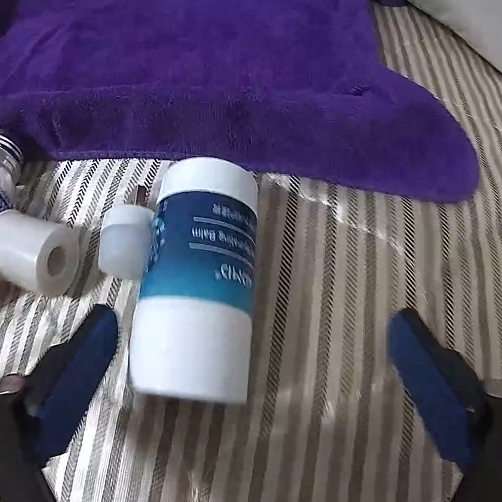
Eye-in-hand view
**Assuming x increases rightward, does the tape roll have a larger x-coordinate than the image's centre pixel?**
no

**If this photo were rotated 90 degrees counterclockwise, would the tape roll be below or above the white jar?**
below

